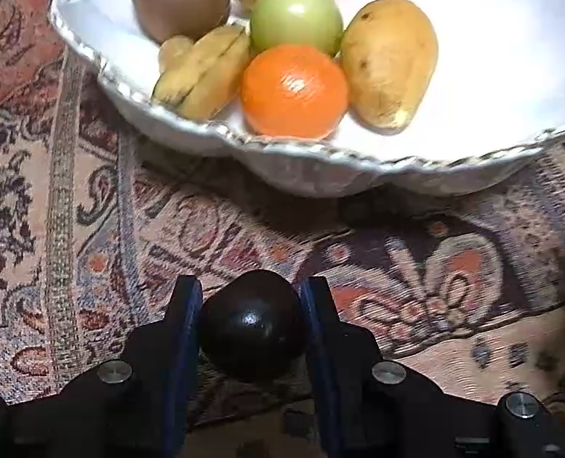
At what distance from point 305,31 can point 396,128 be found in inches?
2.44

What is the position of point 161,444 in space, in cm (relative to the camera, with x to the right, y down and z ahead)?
(-1.9, 3.7, 6.7)

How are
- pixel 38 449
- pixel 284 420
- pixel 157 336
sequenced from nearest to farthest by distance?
pixel 38 449 → pixel 157 336 → pixel 284 420

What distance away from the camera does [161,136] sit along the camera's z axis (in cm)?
14.8

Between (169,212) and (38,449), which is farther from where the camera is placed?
(169,212)

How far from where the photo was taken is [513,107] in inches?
7.83

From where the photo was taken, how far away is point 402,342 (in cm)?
16.2

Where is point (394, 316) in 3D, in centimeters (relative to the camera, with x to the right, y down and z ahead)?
(4.3, 3.4, 16.6)

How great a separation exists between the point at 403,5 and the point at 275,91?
87 millimetres

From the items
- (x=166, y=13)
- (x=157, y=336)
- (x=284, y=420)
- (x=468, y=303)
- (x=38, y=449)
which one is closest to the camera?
(x=38, y=449)

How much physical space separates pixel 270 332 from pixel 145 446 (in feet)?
0.155

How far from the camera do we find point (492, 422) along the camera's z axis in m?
0.073

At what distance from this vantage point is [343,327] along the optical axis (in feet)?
0.328

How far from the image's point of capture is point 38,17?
25.3 cm

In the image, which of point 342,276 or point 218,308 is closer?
point 218,308

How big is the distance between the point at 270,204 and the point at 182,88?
0.062 m

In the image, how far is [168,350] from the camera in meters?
0.090

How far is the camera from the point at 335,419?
0.076 m

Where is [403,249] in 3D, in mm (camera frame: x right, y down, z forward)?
(50, 9, 181)

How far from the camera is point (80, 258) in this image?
0.167 meters

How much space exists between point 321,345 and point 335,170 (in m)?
0.052

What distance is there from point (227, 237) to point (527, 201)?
14.5cm

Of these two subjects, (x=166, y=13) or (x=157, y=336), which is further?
(x=166, y=13)
